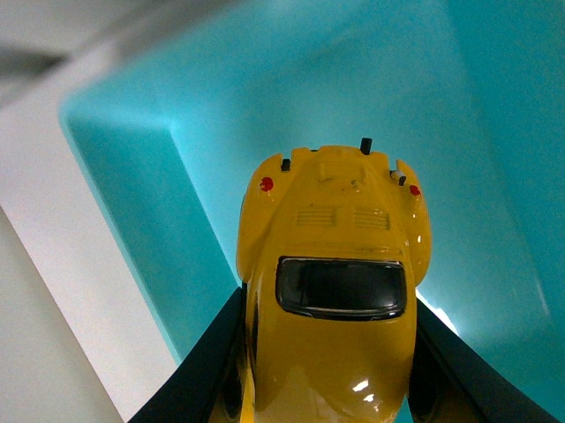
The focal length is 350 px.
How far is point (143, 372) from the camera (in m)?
0.346
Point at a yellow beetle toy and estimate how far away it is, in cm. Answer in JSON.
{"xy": [335, 263], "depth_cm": 6.9}
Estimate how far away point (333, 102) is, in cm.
26.3
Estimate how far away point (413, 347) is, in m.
0.073
